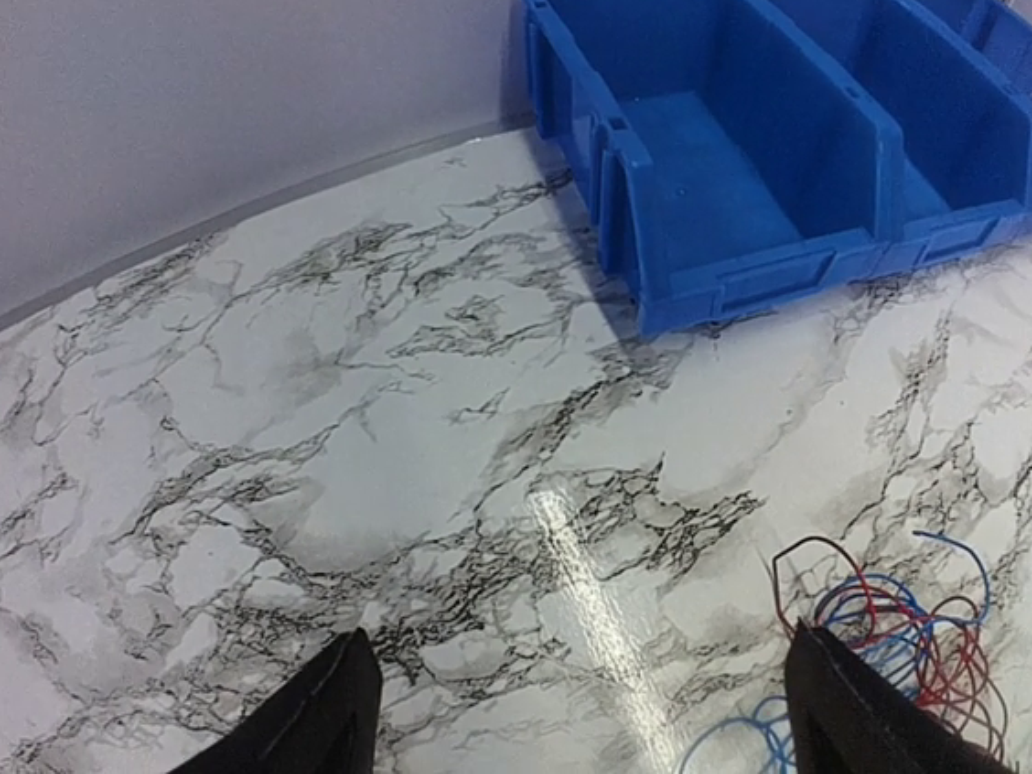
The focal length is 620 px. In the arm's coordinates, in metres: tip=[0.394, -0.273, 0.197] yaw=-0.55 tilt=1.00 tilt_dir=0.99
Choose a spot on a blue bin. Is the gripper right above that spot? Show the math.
Blue bin: pixel (778, 138)
Where the gripper would land: (571, 689)
Error right in the picture ≈ 0.139 m
Error up in the picture ≈ 0.315 m
Picture right, in the arm's axes = (cos(yaw), sin(yaw)) = (cos(-0.55), sin(-0.55)) = (0.853, -0.523)
Picture up, in the arm's axes = (-sin(yaw), cos(yaw)) = (0.523, 0.853)
Move = error right × picture right + error up × picture up = 0.139 × (0.853, -0.523) + 0.315 × (0.523, 0.853) = (0.283, 0.196) m
Goal = tip + move = (0.394, -0.273) + (0.283, 0.196) = (0.677, -0.077) m
Distance to move = √(0.283² + 0.196²) = 0.344 m
Lined up (within 0.02 m)? 0.344 ≥ 0.02, so no
